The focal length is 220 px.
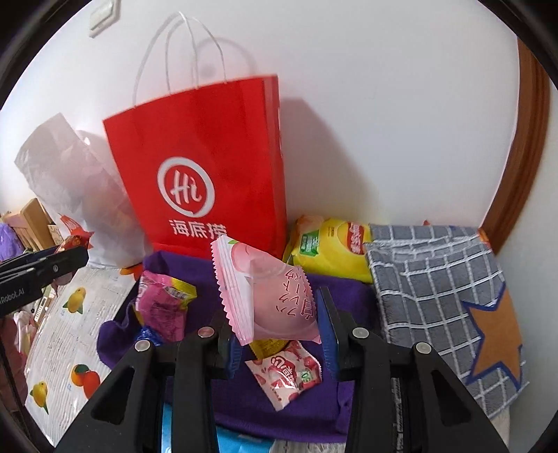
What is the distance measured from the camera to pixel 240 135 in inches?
7.09

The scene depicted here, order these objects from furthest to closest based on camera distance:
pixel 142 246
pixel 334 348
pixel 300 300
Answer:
pixel 142 246 > pixel 300 300 > pixel 334 348

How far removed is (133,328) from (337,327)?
28.6cm

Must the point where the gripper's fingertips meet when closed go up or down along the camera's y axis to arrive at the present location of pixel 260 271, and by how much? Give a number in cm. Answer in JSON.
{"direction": "up", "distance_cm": 2.0}

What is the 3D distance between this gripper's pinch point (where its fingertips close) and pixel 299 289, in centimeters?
2.4

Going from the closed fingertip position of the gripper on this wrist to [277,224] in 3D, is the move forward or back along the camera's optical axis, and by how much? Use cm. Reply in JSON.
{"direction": "forward", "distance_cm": 13.3}

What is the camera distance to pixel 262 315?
9.3 cm

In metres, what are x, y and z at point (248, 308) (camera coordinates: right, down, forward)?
(-0.014, 0.030, 0.086)

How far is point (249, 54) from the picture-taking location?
208 millimetres

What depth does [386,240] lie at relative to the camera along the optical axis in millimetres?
294

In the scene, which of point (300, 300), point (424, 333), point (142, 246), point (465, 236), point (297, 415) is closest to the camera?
point (300, 300)

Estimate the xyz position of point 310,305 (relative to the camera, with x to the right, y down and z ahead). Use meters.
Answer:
(0.015, 0.036, 0.108)

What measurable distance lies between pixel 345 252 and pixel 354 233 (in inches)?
1.51

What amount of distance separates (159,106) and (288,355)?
299 millimetres

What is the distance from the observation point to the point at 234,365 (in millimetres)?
70

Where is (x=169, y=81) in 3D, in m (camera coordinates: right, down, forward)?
(-0.173, -0.238, 0.229)

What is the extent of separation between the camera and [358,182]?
32.4 cm

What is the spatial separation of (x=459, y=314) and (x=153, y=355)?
0.343 m

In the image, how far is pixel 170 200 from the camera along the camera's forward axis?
25.1 centimetres

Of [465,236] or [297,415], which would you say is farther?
[465,236]

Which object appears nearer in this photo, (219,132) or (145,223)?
(219,132)

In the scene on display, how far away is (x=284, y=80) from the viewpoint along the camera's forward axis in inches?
9.18

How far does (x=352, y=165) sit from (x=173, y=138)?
9.96 inches

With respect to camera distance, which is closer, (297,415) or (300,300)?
(300,300)

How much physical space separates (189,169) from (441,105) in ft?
1.202

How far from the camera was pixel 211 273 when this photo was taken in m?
0.309

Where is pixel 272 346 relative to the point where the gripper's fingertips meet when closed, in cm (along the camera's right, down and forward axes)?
(-1.2, 8.4, 8.6)
